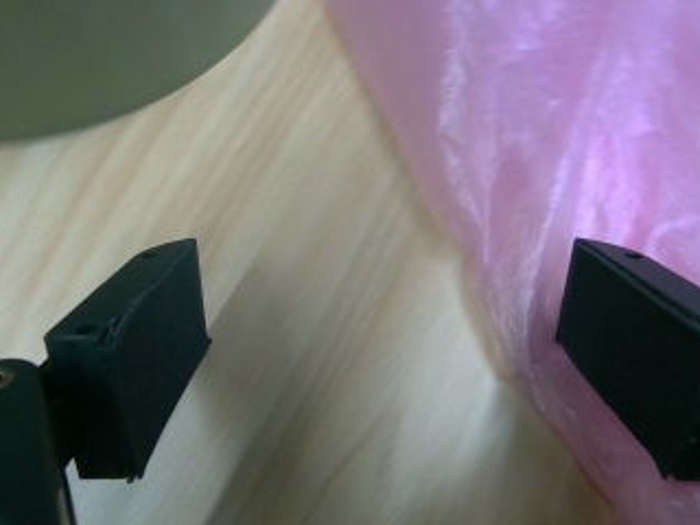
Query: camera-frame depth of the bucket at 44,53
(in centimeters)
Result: 10.1 centimeters
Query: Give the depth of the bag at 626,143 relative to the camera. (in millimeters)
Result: 108 millimeters
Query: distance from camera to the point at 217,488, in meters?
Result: 0.095 meters
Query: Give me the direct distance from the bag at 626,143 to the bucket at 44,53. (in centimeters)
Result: 13.0 centimeters
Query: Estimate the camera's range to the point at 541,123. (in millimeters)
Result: 111 millimeters
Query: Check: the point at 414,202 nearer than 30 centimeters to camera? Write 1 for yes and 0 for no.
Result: 1
